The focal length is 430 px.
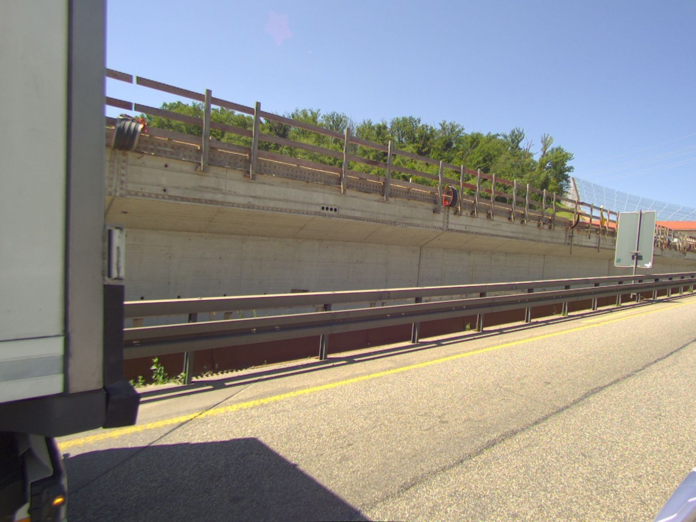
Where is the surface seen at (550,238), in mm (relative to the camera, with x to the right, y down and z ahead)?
(9464, -1025, 19858)

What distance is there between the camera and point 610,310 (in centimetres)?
1236

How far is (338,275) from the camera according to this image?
13087 millimetres

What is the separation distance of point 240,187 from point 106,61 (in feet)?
28.6

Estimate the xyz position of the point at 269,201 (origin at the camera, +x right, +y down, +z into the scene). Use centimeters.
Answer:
(-187, -135, 1027)

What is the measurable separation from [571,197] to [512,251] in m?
4.41

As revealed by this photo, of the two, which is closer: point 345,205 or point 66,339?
point 66,339

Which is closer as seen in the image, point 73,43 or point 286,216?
point 73,43

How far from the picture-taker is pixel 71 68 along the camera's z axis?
1.17m

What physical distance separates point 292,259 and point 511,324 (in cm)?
590

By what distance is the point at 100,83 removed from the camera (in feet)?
3.96

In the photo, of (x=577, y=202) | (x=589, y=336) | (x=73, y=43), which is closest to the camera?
(x=73, y=43)

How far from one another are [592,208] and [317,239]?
57.2ft

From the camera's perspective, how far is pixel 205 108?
52.4 inches

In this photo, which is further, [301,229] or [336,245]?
[336,245]

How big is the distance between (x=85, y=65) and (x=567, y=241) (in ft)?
75.7

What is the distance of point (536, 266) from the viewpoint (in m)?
21.3

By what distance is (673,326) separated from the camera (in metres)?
9.35

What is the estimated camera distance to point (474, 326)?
32.0 ft

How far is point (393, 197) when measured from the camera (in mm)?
12943

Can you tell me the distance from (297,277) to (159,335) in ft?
12.5

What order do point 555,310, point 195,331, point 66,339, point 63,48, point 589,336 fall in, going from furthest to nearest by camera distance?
point 555,310 → point 195,331 → point 66,339 → point 589,336 → point 63,48

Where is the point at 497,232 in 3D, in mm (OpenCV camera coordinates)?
(5895, -1080, 16826)
